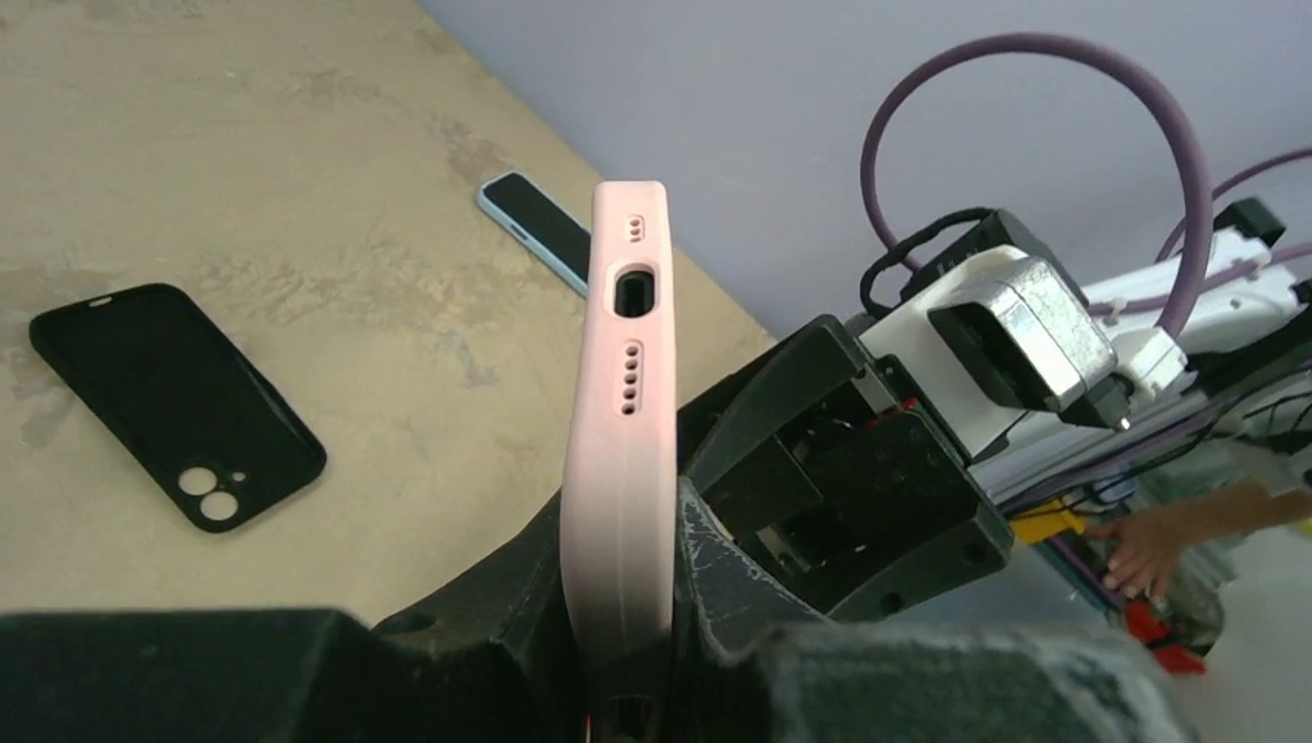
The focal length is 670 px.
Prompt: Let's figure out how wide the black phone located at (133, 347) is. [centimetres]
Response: Around 7.9 cm across.

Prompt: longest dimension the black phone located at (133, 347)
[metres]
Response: 0.152 m or so.

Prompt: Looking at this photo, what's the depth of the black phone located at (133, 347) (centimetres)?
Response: 36.5 cm from the camera.

